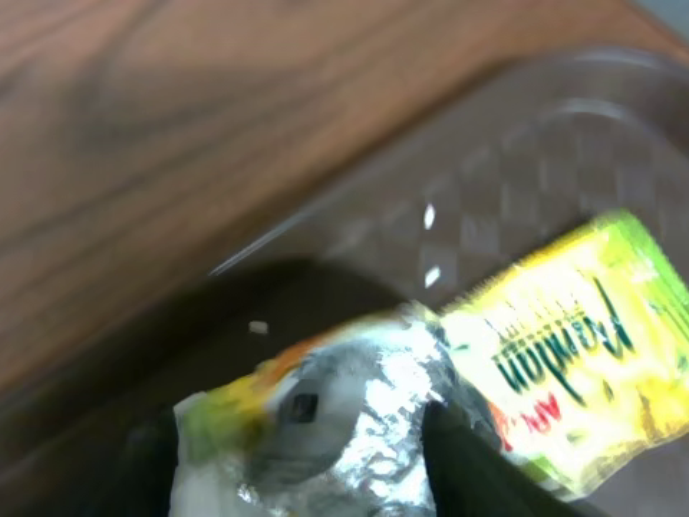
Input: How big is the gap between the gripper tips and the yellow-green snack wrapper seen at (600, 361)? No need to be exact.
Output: 3 in
